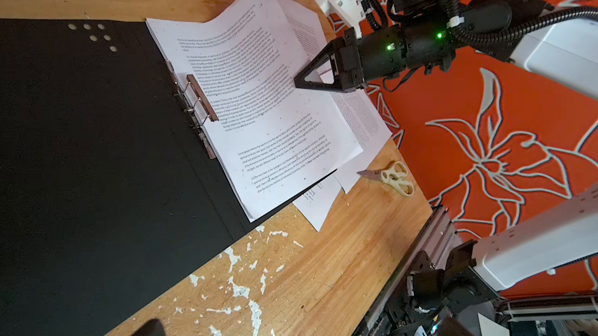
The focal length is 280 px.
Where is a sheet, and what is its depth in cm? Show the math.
Pixel: (281, 135)
Endpoints: (217, 16), (307, 186)
Apparent span = √((307 - 217)² + (186 - 16)²) = 192 px
Actual span ≈ 31.3 cm
Depth = focal length × actual span / apparent span = 280 × 31.3 / 192 = 45.6 cm
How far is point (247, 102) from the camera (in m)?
0.45
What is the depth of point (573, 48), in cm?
27.2
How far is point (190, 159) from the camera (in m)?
0.35
